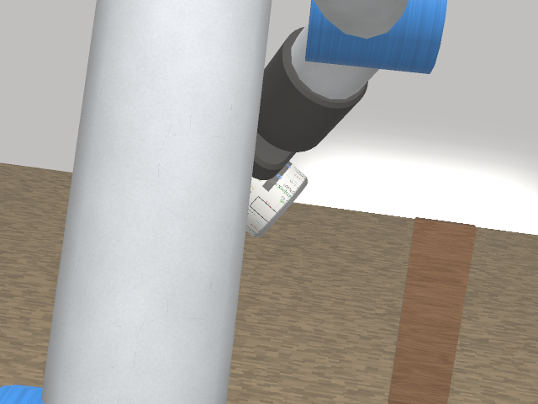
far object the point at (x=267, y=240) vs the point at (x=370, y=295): the point at (x=267, y=240)
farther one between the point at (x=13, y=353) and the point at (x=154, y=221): the point at (x=13, y=353)
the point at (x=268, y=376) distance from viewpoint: 8.9 ft
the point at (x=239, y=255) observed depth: 1.0 ft
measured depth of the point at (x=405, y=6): 1.8 ft
